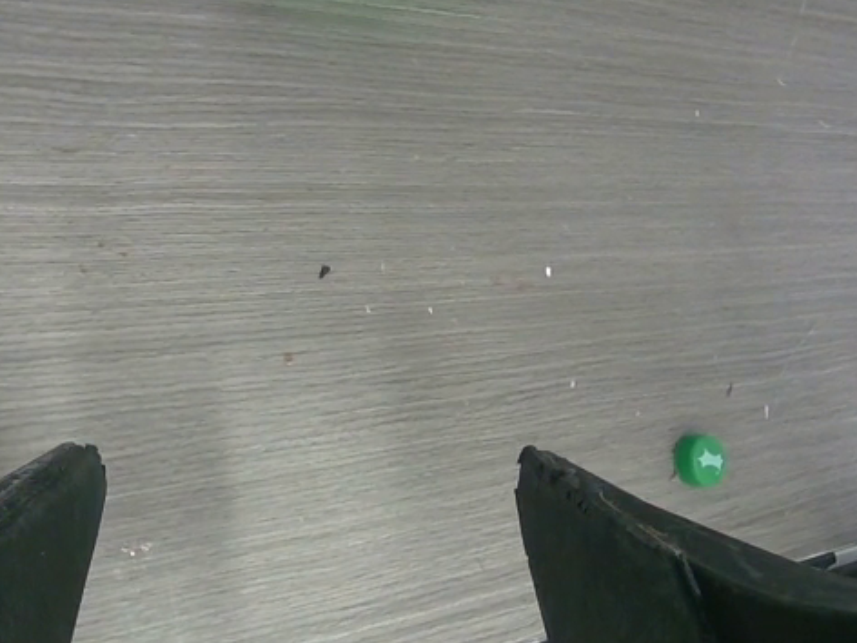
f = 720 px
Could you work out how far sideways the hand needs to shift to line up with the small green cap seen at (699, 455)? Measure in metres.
Best guess: 0.216 metres right.
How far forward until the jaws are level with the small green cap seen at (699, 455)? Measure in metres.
The small green cap seen at (699, 455) is 0.140 metres ahead.
